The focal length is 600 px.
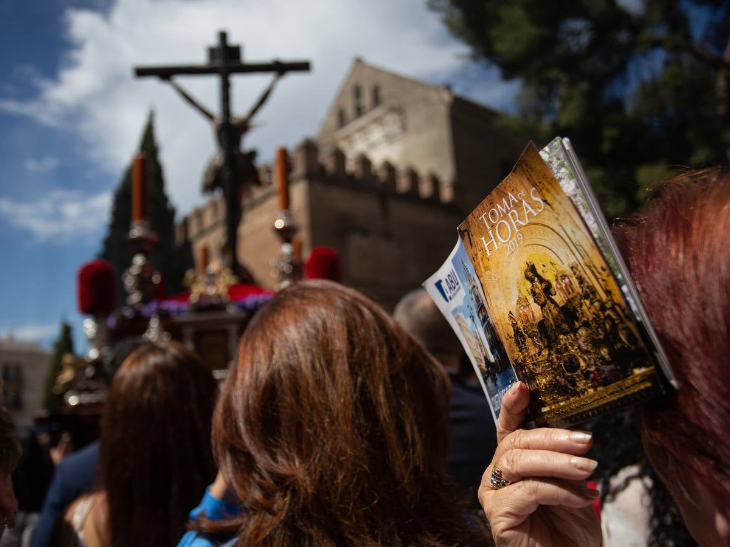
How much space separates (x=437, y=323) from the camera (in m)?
2.85

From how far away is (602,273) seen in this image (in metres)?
0.69

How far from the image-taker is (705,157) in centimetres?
1018

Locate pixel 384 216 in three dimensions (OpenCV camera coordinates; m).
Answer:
(0.63, -1.81, 18.99)

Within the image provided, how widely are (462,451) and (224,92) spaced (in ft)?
12.5

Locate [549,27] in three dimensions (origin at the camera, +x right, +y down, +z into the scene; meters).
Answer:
(4.03, -5.37, 13.08)

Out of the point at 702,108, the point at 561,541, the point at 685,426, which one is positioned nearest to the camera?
the point at 685,426

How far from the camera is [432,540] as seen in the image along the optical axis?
1175 mm

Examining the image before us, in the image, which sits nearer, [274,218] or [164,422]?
[164,422]

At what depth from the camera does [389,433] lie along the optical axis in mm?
1237

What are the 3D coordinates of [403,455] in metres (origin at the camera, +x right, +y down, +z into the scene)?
(0.08, 0.37, 1.23)

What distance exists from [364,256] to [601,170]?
8.05m

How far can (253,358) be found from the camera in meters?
1.31

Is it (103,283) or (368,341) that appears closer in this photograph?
(368,341)

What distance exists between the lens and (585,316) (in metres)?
0.74

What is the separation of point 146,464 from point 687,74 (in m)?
12.6

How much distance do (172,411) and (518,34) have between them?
1298 cm

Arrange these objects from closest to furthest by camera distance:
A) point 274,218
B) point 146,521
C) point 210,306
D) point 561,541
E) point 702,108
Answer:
point 561,541 < point 146,521 < point 210,306 < point 702,108 < point 274,218

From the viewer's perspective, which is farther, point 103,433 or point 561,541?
point 103,433

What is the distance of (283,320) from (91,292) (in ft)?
10.4

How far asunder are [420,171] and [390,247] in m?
4.15

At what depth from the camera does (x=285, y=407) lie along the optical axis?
1243 mm

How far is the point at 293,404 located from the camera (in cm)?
124
